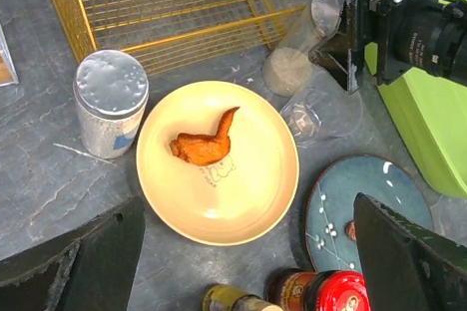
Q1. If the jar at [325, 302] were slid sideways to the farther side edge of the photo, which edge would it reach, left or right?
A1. Left

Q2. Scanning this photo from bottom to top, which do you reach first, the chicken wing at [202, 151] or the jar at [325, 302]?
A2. The jar

